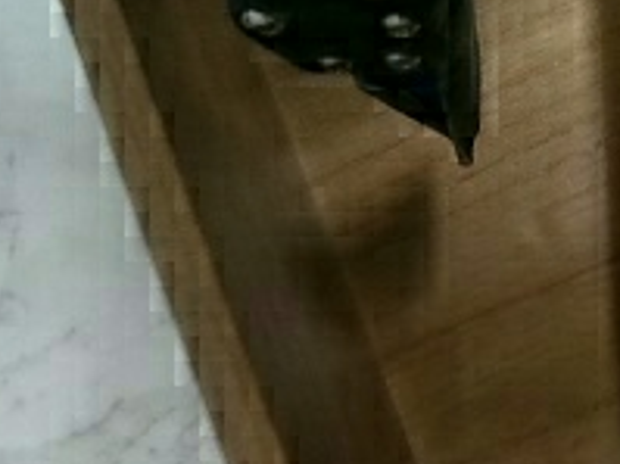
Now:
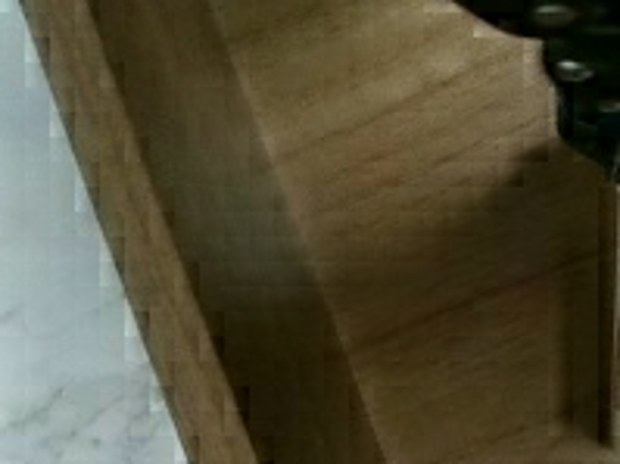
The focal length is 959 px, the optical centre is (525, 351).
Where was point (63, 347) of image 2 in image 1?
[121, 362]
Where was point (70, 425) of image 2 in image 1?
[126, 435]
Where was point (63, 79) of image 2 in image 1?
[111, 105]
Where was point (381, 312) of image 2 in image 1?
[411, 322]
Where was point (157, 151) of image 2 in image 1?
[195, 168]
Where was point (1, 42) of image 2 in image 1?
[63, 81]
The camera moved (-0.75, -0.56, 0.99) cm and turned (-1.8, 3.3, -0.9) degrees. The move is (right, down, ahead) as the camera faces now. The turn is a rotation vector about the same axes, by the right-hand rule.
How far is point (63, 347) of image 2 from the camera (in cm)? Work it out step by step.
Match in image 1: (121, 362)
Lens distortion: small
Without the rotation = (121, 362) rotated by (1.8, -3.3, 0.9) degrees = (54, 325)
Shift in y = 325 − 347 = -22 px
Pixels from centre = 325 − 351 = -26 px
Depth = (focal length × move down − pixels from centre × move ahead) / shift = (959 × (-0.56) − (-26) × 0.99) / (-22) = (-537.04 − (-25.74)) / (-22) = -511.3 / (-22) = 23.2 cm
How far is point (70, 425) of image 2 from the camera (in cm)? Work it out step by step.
Match in image 1: (126, 435)
Lens distortion: small
Without the rotation = (126, 435) rotated by (1.8, -3.3, 0.9) degrees = (59, 400)
Shift in y = 400 − 425 = -25 px
Pixels from centre = 400 − 351 = 49 px
Depth = (focal length × move down − pixels from centre × move ahead) / shift = (959 × (-0.56) − 49 × 0.99) / (-25) = (-537.04 − 48.51) / (-25) = -585.55 / (-25) = 23.4 cm
